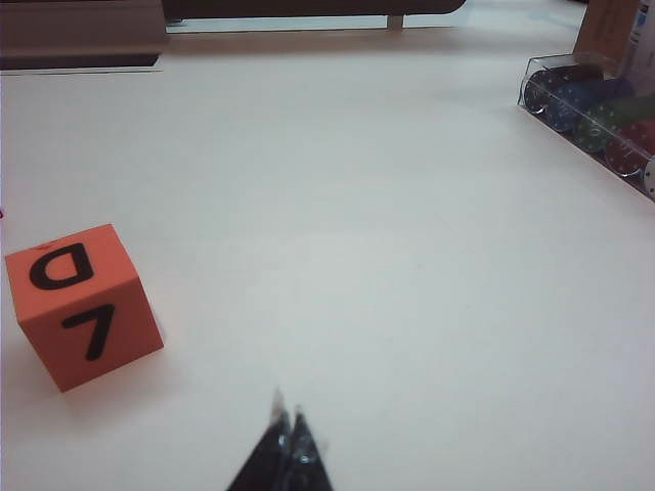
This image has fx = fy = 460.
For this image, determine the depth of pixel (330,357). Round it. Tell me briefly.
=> Maybe 24 centimetres.
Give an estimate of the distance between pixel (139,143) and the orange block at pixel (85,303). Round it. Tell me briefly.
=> Somewhere around 25 centimetres.
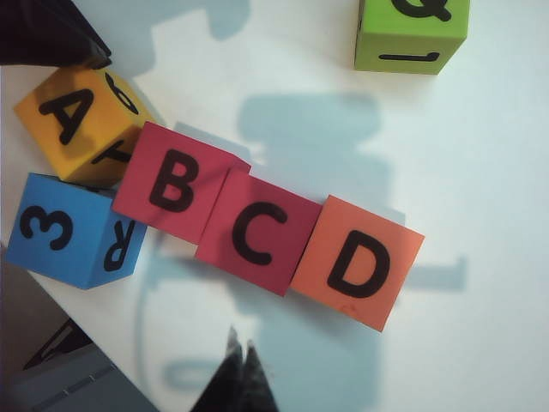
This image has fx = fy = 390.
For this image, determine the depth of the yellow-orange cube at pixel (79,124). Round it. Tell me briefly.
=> Maybe 21 centimetres.
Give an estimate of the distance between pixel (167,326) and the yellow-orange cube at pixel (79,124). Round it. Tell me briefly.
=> Somewhere around 13 centimetres.
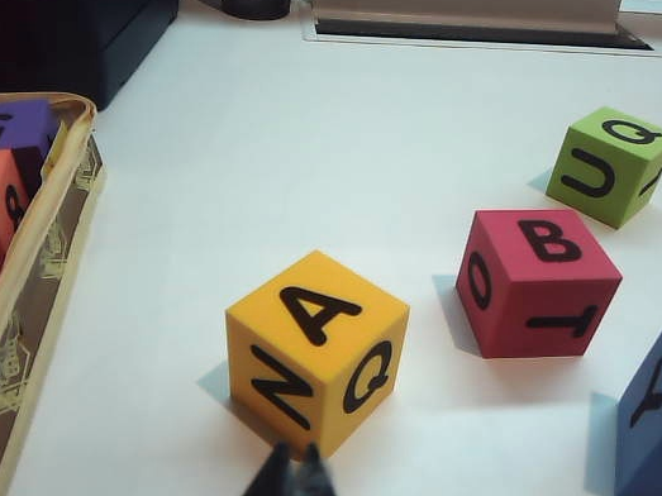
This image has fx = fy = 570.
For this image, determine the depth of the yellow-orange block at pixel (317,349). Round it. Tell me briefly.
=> Maybe 20 centimetres.
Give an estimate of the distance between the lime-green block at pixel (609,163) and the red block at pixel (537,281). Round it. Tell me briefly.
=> Somewhere around 15 centimetres.
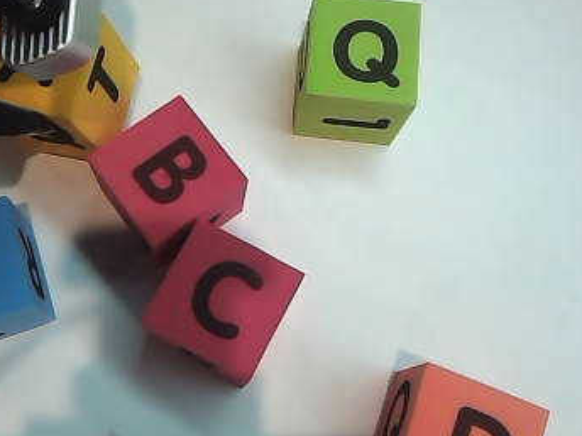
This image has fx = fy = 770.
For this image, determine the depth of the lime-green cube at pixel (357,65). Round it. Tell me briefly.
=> Maybe 35 centimetres.
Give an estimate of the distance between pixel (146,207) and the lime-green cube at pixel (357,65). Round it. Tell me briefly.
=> Somewhere around 12 centimetres.
